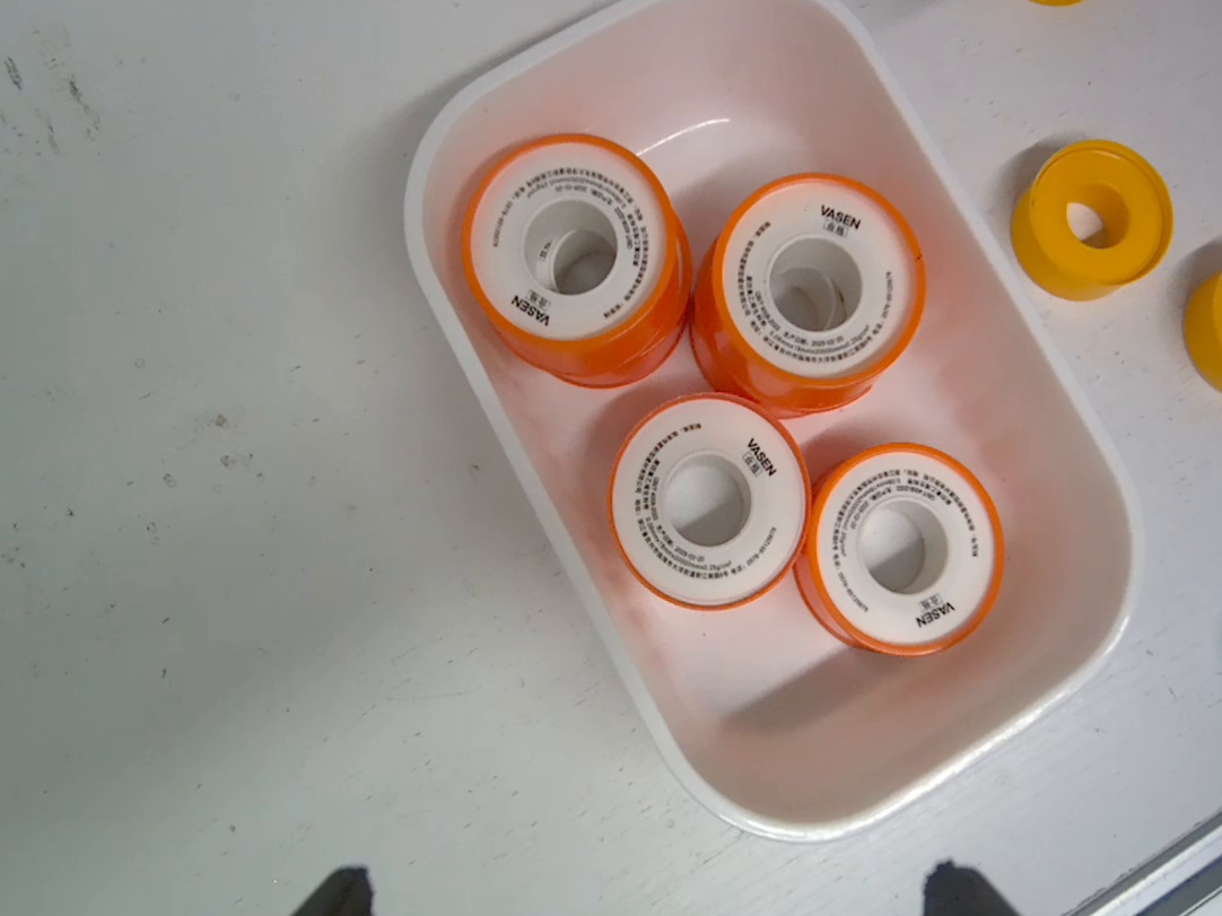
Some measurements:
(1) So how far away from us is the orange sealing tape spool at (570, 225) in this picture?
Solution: 25.8 centimetres
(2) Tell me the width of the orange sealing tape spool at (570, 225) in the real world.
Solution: 7.0 centimetres
